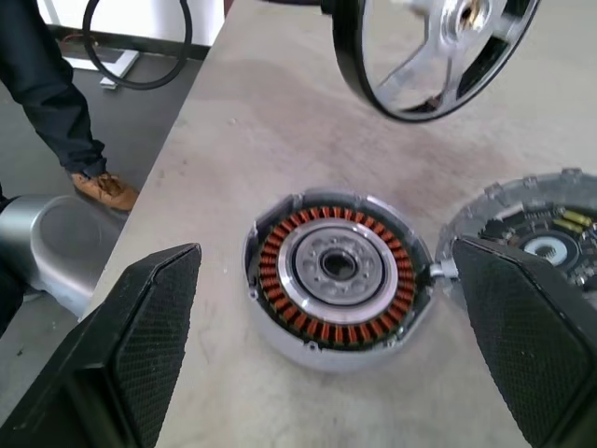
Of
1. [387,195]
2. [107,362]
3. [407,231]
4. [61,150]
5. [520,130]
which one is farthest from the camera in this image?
[61,150]

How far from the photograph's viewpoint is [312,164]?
26.1 cm

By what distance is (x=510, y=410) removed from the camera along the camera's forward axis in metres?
0.075

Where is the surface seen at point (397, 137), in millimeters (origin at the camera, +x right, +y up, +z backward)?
(79, 67, -283)

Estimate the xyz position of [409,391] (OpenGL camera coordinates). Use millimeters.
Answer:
(53, -78, -171)

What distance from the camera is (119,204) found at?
3.359 ft

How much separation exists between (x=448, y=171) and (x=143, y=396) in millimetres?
247

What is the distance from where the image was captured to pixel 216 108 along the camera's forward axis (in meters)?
0.294

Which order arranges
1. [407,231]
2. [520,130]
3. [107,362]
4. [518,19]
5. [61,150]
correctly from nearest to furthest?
[107,362] → [518,19] → [407,231] → [520,130] → [61,150]

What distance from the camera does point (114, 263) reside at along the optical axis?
0.659 ft

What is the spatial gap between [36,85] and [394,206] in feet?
2.960

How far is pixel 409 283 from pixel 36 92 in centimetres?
95.5

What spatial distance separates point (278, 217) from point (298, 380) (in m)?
0.082

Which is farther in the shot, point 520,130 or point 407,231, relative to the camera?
point 520,130

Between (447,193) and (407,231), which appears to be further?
(447,193)

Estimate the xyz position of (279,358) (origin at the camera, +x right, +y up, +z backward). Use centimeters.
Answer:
(-0.8, -6.5, -17.7)

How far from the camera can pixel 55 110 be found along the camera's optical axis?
33.49 inches

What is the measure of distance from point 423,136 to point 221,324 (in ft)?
0.678

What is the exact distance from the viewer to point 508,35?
0.158 meters

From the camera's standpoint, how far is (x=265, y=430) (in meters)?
0.157

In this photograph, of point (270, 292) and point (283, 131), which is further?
point (283, 131)

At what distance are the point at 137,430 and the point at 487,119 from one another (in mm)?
336

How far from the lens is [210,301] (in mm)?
194
